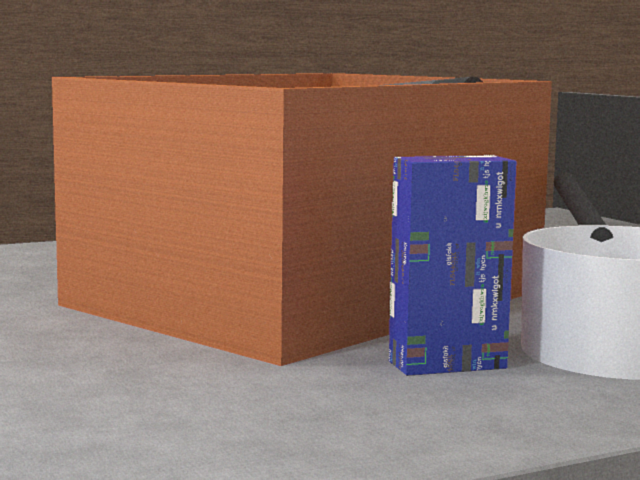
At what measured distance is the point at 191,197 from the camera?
949mm

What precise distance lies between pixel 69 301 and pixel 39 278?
15.2cm

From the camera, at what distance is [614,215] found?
170.0cm

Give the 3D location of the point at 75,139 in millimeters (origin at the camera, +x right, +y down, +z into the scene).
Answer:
(-227, -93, 1047)

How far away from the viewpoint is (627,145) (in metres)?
1.665

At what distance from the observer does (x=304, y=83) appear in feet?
4.276

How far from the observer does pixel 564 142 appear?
179.2 cm

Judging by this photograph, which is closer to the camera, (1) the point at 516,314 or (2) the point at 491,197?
(2) the point at 491,197

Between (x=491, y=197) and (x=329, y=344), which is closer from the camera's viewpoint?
(x=491, y=197)

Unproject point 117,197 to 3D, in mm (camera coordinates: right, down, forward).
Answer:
(-182, -38, 1015)

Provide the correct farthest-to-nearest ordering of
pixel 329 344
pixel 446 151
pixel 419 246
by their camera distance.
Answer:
pixel 446 151
pixel 329 344
pixel 419 246

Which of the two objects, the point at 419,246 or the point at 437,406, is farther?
the point at 419,246

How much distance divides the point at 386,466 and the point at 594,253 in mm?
416

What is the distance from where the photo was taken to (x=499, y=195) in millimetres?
875

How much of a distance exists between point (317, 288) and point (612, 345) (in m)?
0.238

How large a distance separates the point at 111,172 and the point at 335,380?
0.302 meters

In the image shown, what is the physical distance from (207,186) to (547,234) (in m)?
0.307

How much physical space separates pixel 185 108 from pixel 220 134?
0.046 meters

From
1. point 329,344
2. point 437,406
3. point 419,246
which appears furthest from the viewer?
point 329,344

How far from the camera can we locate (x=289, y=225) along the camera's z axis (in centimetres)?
88.8

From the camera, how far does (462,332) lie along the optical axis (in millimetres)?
886

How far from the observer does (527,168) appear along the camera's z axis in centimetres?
114.4

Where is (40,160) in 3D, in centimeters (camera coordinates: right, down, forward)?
(-97.3, -27.7, 392.6)
